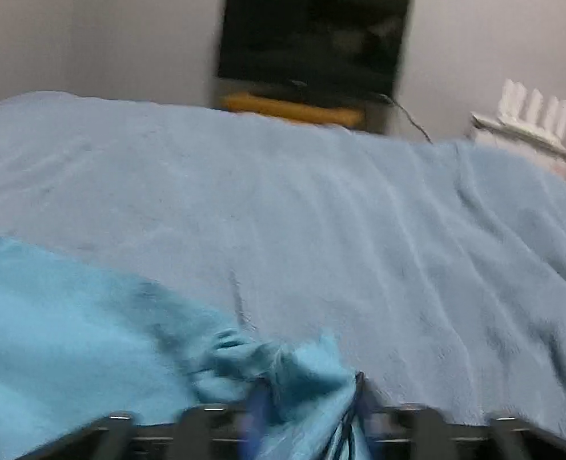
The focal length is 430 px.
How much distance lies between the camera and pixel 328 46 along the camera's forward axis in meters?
1.563

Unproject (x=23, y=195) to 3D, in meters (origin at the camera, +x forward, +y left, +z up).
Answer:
(0.546, 0.386, 0.064)

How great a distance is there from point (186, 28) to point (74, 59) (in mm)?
761

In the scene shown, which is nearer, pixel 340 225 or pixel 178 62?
pixel 340 225

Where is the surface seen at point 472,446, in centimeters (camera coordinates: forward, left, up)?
(7.6, -4.1, -4.6)

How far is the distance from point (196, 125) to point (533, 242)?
2.199ft

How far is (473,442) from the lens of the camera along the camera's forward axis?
77 mm

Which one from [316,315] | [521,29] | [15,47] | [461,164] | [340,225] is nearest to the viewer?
[316,315]

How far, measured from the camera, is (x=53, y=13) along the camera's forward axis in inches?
72.34

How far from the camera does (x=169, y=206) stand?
21.55 inches

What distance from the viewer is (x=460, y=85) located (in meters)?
1.546

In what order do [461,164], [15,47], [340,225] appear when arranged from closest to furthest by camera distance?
[340,225] → [461,164] → [15,47]

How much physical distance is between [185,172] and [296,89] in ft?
3.813

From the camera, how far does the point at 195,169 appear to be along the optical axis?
0.663 metres

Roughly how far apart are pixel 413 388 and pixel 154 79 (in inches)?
81.20

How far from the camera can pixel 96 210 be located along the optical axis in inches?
20.74

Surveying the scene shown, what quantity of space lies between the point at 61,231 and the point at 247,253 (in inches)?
9.33

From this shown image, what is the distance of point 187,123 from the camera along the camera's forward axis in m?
0.868

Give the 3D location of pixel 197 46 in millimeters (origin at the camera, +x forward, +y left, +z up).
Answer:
(1866, 414, 881)

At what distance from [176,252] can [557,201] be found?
55.5 cm

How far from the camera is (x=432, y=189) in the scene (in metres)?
0.639

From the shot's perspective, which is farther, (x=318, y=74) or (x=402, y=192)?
(x=318, y=74)

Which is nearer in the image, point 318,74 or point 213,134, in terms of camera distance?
point 213,134
